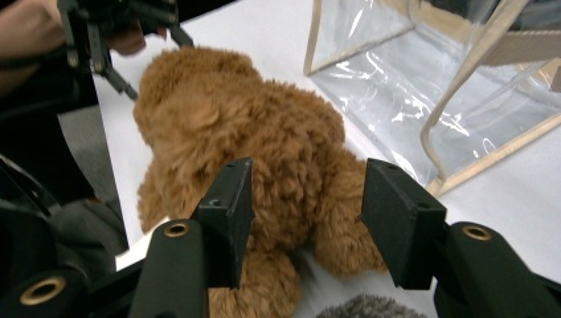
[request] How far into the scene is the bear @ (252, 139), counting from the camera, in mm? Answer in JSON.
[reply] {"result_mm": 153}
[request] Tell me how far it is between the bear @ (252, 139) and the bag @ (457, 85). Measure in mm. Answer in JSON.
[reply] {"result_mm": 132}
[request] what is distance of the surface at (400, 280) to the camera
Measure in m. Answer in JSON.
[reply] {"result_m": 0.076}
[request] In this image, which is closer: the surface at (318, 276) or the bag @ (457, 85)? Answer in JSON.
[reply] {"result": "bag @ (457, 85)"}
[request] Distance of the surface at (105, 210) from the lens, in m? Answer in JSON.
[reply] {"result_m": 0.449}
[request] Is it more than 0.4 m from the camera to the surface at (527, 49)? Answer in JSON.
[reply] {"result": false}
